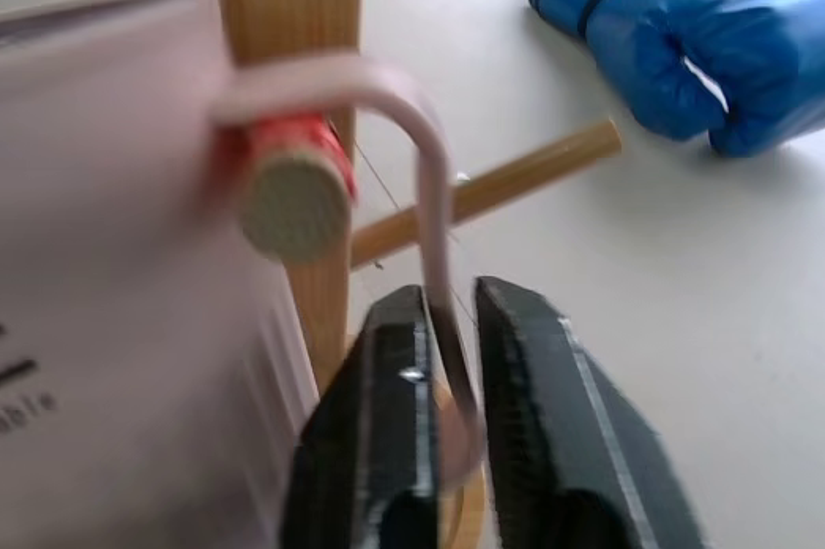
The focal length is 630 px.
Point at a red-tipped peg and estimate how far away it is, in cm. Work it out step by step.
Location: (292, 193)
Edges: (297, 115), (297, 264)
Size in the image = 264 - 115 = 149 px
Real size ≈ 1.8 cm
Depth = focal length × real size / size in the image = 630 × 1.8 / 149 = 7.6 cm
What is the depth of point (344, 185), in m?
0.075
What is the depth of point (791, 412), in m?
0.248
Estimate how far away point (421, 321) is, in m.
0.083
